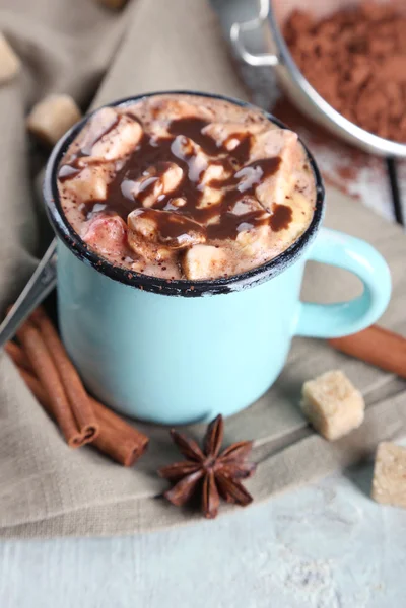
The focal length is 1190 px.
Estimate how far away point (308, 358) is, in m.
0.422
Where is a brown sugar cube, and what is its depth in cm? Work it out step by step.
Position in the image: (332, 404)
Edge pixels: (318, 377), (348, 432)
Size in the image = √((348 - 318)² + (432 - 377)²) = 63 px
Physical size ≈ 2.1 cm
Depth = focal length · physical size / size in the image = 1190 · 2.1 / 63 = 39.7 cm
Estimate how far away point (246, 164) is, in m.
0.369
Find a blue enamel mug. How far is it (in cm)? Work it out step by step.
Position in the image: (199, 319)
Edge pixels: (62, 328), (388, 301)
Size in the image = √((388 - 62)² + (328 - 301)²) = 327 px
Physical size ≈ 10.2 cm
Depth = focal length · physical size / size in the image = 1190 · 10.2 / 327 = 37.1 cm
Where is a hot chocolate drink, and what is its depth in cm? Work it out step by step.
Position in the image: (186, 187)
Edge pixels: (58, 179), (314, 196)
Size in the image = √((314 - 58)² + (196 - 179)²) = 257 px
Physical size ≈ 7.8 cm
Depth = focal length · physical size / size in the image = 1190 · 7.8 / 257 = 36.1 cm
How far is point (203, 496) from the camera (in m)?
0.372
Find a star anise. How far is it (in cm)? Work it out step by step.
Position in the image: (209, 470)
Edge pixels: (161, 476), (253, 463)
Size in the image = √((253 - 161)² + (476 - 463)²) = 93 px
Physical size ≈ 2.9 cm
Depth = focal length · physical size / size in the image = 1190 · 2.9 / 93 = 37.1 cm
